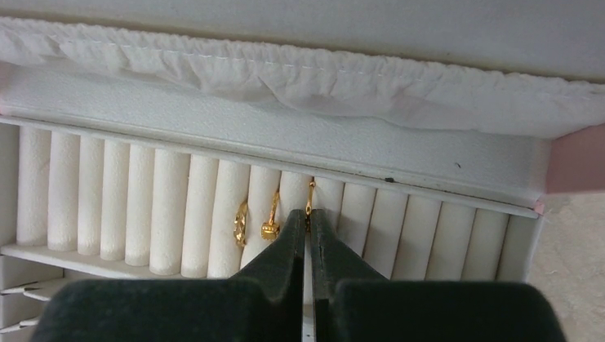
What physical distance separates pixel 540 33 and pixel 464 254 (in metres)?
0.099

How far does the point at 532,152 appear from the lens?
117 millimetres

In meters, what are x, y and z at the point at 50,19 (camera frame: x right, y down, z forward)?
(-0.065, -0.039, 0.094)

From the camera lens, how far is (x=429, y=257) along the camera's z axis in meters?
0.142

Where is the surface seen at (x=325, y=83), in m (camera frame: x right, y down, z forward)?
(0.006, -0.021, 0.088)

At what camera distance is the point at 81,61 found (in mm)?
106

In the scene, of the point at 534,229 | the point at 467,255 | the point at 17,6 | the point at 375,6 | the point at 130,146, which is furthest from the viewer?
the point at 130,146

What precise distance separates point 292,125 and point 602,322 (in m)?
0.211

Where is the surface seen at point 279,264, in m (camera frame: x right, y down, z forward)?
(-0.006, 0.023, 0.086)

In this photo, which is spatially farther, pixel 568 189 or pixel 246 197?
pixel 246 197

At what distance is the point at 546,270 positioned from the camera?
195 mm

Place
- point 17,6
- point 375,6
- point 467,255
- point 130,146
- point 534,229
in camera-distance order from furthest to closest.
1. point 130,146
2. point 467,255
3. point 534,229
4. point 17,6
5. point 375,6

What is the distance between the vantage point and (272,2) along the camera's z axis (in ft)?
0.224

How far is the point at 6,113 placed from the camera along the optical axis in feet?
0.512

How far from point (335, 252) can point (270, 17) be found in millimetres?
59

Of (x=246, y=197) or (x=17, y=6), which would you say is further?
(x=246, y=197)

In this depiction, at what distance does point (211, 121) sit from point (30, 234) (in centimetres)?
11.0

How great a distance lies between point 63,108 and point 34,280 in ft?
0.307

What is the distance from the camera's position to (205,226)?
6.19 inches

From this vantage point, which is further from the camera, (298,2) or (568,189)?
(568,189)

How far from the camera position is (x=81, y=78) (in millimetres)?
146

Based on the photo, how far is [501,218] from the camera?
0.133 metres

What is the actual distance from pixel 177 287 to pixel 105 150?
0.151 m
